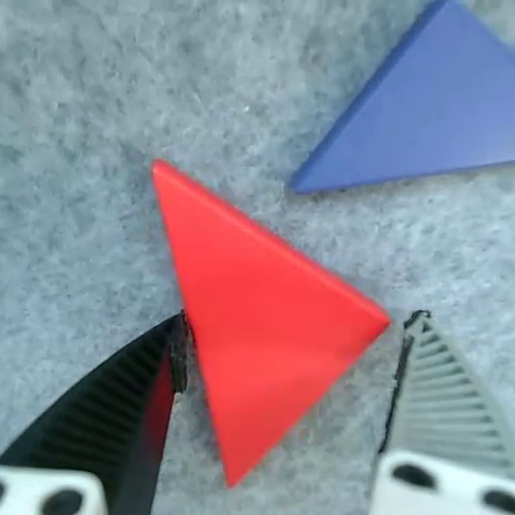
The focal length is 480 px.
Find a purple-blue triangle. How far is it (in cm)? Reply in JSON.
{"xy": [454, 102], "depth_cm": 9.6}
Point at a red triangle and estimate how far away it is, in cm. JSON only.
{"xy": [280, 326], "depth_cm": 11.6}
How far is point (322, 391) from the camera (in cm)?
12.2
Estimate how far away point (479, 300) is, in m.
0.123
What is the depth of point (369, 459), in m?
0.144
